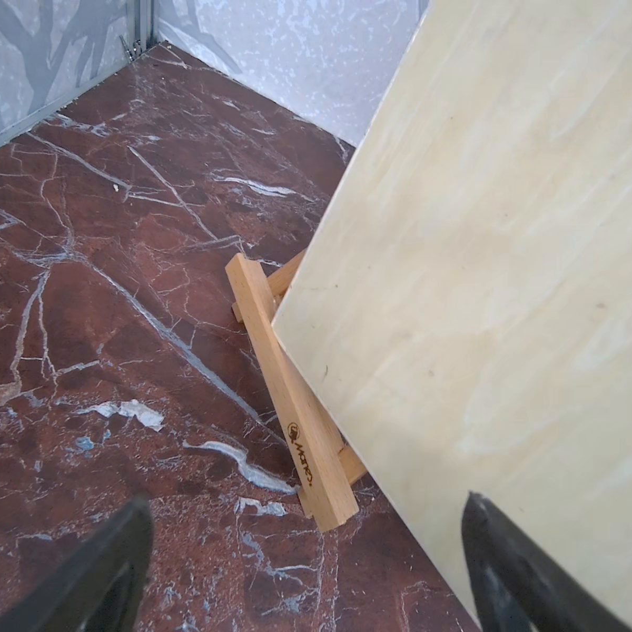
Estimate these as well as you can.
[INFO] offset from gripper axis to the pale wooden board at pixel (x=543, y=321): right: 0.097 metres, then up: 0.021 metres
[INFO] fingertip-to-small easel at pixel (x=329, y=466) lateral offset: right: 0.016 metres
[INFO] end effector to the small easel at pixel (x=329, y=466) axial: 0.095 metres
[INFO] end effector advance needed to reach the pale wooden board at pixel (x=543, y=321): 0.064 metres
